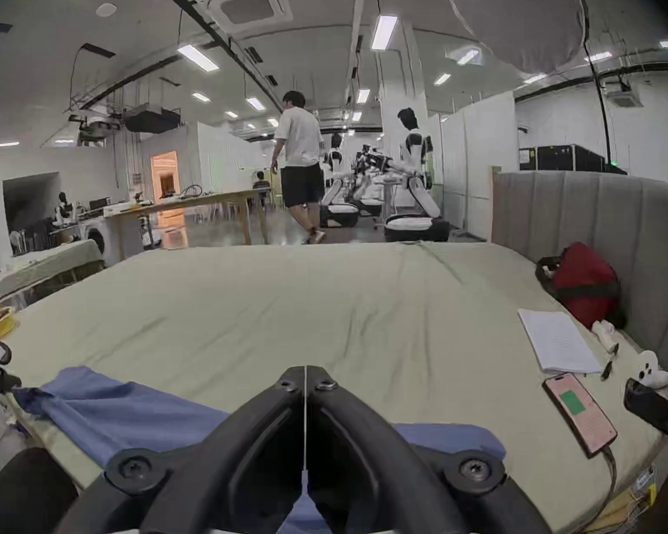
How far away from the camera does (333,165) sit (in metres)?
3.73

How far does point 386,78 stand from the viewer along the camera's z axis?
4848 millimetres

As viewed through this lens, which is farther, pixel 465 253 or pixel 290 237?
pixel 290 237

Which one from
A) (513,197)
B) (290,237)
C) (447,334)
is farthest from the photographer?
(290,237)

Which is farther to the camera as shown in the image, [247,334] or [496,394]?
[247,334]

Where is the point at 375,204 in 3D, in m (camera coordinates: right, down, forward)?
(0.858, -1.272, 4.887)

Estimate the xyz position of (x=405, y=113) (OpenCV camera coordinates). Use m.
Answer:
(0.818, -1.662, 2.287)

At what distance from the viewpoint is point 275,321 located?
515 mm

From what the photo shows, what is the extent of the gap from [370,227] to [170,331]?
12.448ft

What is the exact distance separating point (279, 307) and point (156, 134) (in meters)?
8.75

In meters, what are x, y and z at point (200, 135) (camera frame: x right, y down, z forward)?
(-3.863, -3.976, 5.895)

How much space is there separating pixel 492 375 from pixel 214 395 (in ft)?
1.42

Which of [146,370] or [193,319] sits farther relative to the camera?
[193,319]

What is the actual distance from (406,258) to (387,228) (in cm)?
178.8

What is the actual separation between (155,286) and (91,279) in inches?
22.62

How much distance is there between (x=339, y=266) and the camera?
85.1cm

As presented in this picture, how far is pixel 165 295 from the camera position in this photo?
0.64 m

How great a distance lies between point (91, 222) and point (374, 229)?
3949mm

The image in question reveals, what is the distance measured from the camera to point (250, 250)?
3.715ft

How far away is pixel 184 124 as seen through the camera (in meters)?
5.76

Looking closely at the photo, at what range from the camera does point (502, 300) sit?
0.54 m

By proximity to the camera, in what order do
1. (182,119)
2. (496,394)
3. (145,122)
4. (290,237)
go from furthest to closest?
(182,119) → (145,122) → (290,237) → (496,394)

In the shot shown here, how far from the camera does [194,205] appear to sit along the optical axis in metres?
1.88
